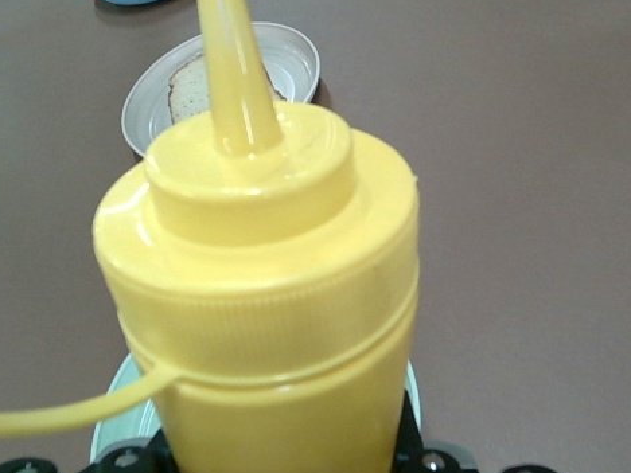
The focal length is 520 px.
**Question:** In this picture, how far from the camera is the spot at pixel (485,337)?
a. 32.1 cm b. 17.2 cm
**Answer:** a

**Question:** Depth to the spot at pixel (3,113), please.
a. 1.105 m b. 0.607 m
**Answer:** b

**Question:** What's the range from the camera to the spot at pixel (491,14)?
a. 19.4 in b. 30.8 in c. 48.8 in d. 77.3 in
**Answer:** a

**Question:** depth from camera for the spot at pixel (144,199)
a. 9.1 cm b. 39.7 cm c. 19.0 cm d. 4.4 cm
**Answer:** a

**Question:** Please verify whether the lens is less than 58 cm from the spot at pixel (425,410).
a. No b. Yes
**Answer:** b

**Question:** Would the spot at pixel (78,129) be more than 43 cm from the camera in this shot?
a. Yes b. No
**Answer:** a

